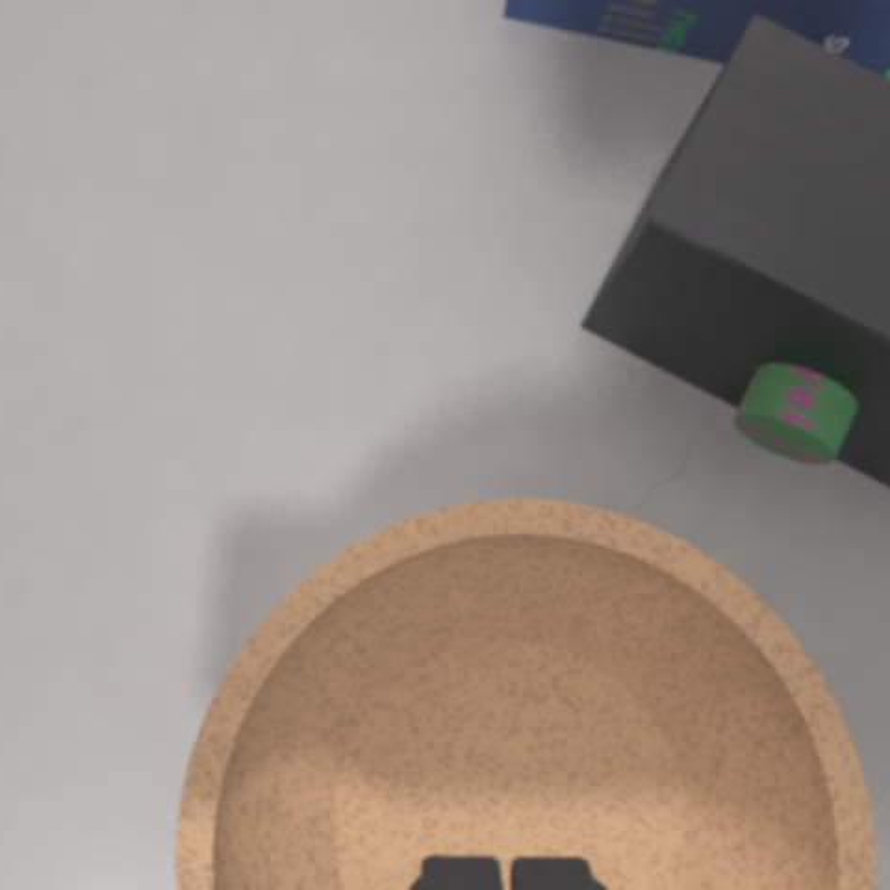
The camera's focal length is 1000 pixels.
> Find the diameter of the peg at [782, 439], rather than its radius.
0.015m
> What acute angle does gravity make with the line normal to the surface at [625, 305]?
90°
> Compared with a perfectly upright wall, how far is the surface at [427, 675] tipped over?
89°
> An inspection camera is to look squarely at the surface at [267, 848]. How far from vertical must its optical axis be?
48°
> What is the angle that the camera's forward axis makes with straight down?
11°
